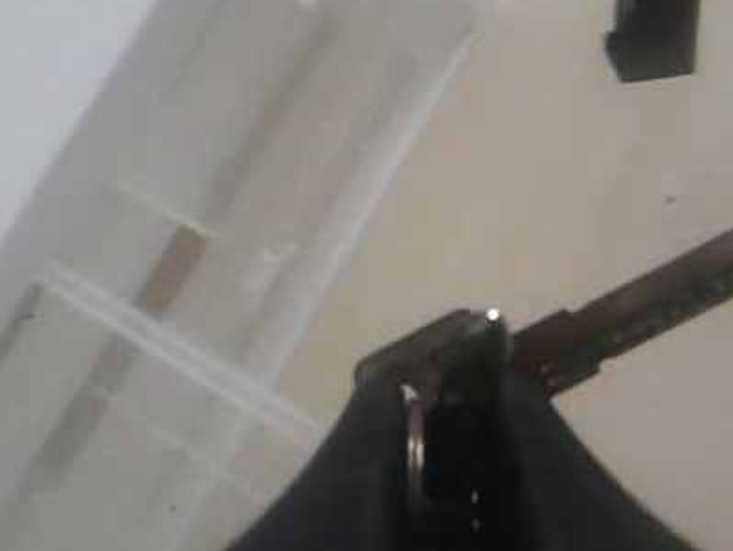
<question>From the camera's point of view, is pixel [590, 50] more than 30 inches away? Yes or no?</question>
<answer>No</answer>
<question>i need the depth for pixel [45, 21]
[inches]</question>
<answer>9.7</answer>
<question>At what distance from the camera does pixel [654, 92] appear (inches)?</question>
<answer>16.9</answer>
<question>What is the depth value of pixel [298, 388] (inches)?</question>
<answer>17.5</answer>
